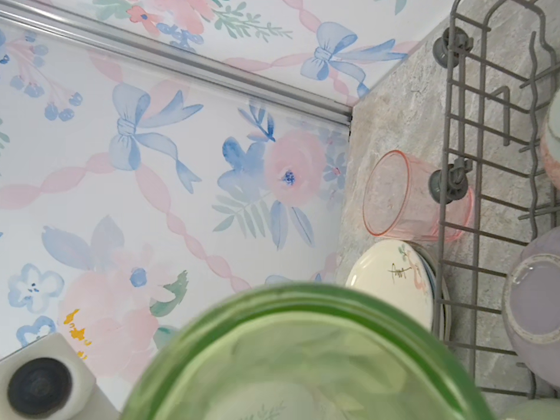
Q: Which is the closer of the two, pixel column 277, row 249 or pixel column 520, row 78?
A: pixel column 520, row 78
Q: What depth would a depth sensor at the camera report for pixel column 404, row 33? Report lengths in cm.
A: 61.2
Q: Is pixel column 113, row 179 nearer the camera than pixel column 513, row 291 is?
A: No
